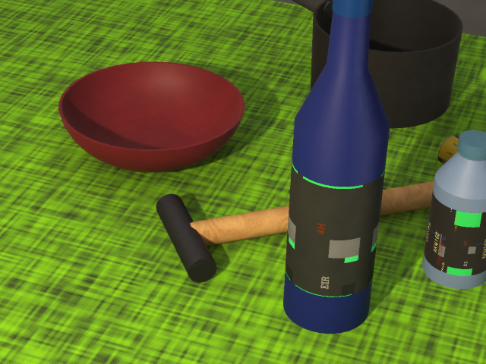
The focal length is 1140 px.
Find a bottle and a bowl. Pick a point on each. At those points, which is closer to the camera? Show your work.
Bottle: pixel (336, 183), depth ≈ 89.4 cm
Bowl: pixel (151, 114), depth ≈ 127.0 cm
Depths: 89.4 < 127.0
Closer to the camera: bottle
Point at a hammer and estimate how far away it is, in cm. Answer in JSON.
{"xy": [253, 225], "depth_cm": 107.4}
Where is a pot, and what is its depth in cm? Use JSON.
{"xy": [401, 74], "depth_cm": 124.1}
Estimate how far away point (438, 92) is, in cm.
127.7
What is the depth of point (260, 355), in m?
0.950
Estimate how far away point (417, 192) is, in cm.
112.5
